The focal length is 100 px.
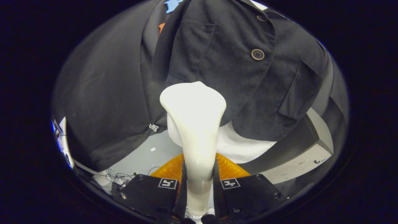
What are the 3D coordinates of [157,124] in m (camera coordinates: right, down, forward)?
(-0.177, 0.046, 0.364)

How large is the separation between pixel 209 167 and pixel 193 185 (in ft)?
0.108

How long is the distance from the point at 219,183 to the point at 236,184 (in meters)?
0.015

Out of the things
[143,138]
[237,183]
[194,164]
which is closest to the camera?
[237,183]

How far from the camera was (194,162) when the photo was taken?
3.95 inches

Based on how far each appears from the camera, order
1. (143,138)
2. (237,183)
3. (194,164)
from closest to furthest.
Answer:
(237,183), (194,164), (143,138)

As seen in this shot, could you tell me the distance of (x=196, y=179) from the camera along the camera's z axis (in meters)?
0.089

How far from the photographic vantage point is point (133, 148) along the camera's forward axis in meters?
0.274

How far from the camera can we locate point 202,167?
0.097 metres

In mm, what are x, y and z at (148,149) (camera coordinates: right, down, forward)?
(-183, 140, 290)

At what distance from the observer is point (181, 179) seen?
0.230 feet

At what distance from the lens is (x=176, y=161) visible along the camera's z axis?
0.108 m

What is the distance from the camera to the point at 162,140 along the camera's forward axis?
334mm

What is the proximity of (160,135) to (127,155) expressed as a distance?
163 millimetres

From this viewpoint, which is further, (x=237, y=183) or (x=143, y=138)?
(x=143, y=138)

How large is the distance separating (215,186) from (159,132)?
348mm

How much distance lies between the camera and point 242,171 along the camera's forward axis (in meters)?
0.081

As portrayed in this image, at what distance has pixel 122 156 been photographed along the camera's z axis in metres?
0.232

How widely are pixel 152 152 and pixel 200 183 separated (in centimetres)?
26.3

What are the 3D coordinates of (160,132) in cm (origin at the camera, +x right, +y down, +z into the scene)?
(-16.2, 8.6, 36.3)

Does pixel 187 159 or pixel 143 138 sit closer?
pixel 187 159

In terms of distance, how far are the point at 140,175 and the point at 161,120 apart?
321 mm
